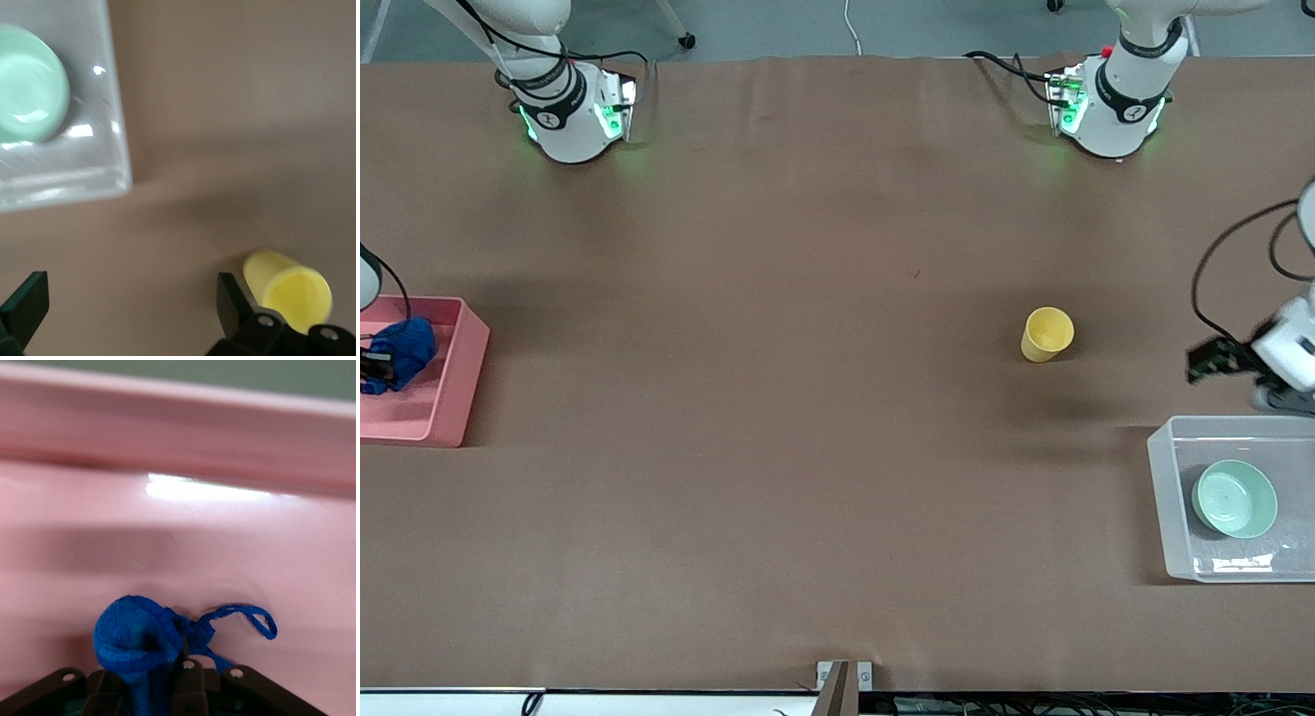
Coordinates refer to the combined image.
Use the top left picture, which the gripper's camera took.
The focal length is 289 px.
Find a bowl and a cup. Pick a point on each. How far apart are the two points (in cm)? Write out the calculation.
Bowl: pixel (8, 81), depth ≈ 33.5 cm
Cup: pixel (289, 289), depth ≈ 35.1 cm
Gap in the image plane ≈ 42.0 cm
Depth gap = 35.1 - 33.5 = 1.6 cm
Straight-line distance = √(gap in the image plane² + depth gap²) = √(42.0² + 1.6²) = 42.0 cm
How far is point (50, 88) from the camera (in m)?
0.338
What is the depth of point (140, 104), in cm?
34.7
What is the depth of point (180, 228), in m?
0.373
